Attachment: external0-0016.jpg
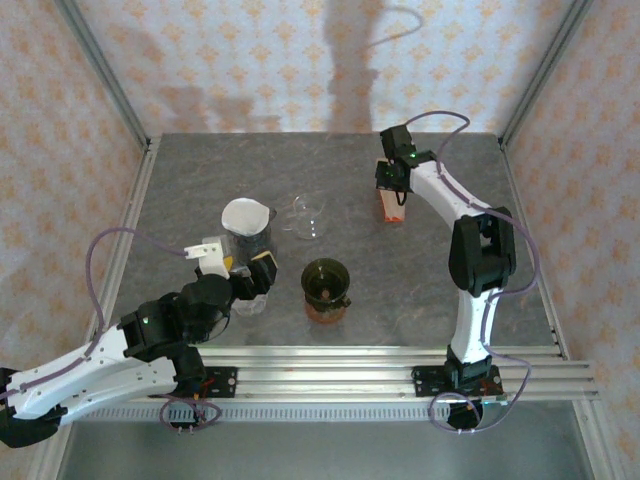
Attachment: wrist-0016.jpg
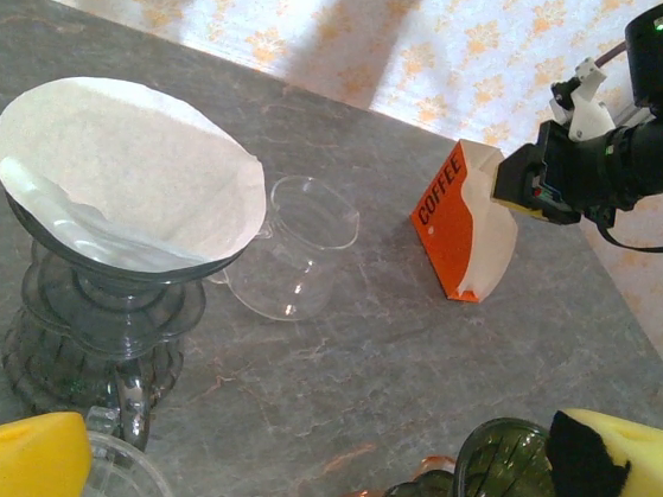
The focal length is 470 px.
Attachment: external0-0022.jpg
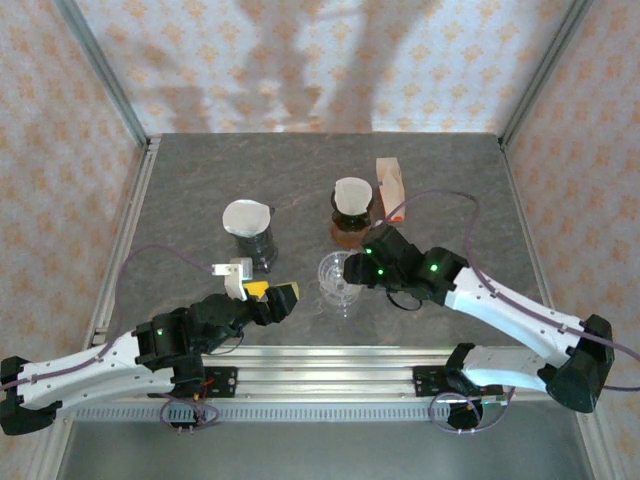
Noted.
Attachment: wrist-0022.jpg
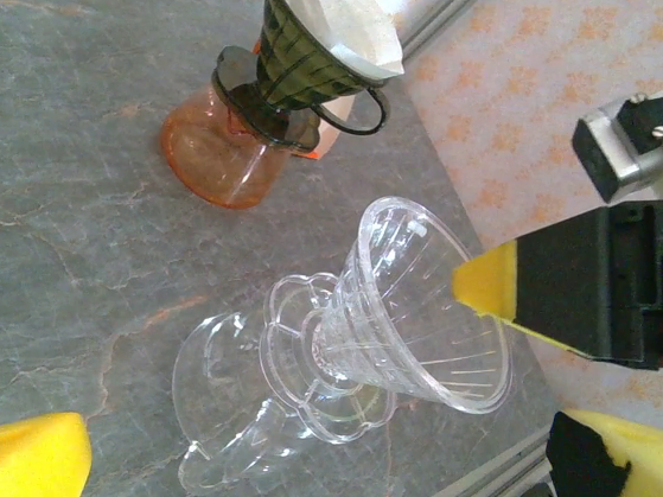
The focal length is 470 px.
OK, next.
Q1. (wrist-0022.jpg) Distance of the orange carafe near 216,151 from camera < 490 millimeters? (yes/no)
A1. Yes.

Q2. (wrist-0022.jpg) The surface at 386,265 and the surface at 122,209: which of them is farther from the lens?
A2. The surface at 122,209.

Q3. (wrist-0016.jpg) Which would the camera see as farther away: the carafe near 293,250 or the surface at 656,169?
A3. The carafe near 293,250.

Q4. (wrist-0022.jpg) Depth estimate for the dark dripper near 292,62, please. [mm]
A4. About 293 millimeters.

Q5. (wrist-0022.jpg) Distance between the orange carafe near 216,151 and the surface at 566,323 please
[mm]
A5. About 256 millimeters.

